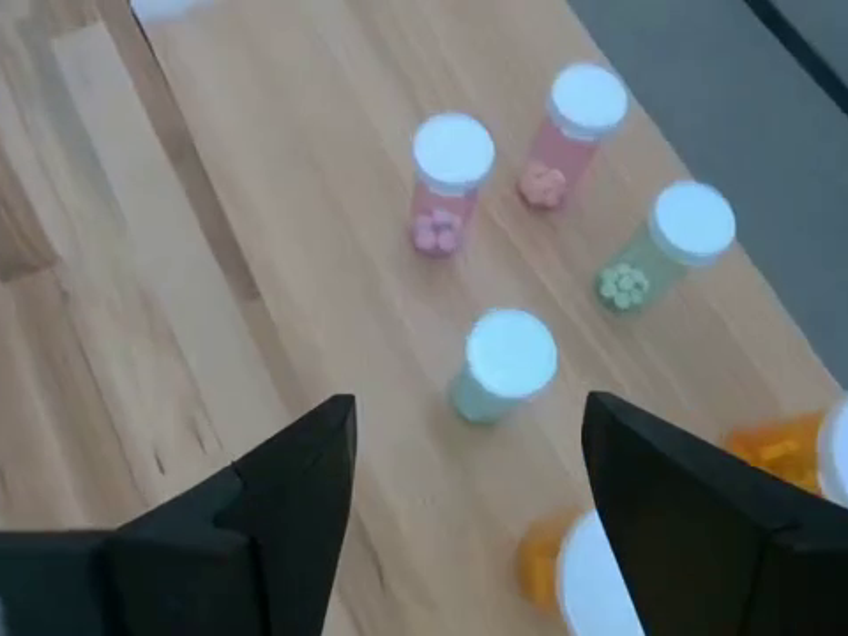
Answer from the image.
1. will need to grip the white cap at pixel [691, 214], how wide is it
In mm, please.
Roughly 27 millimeters.
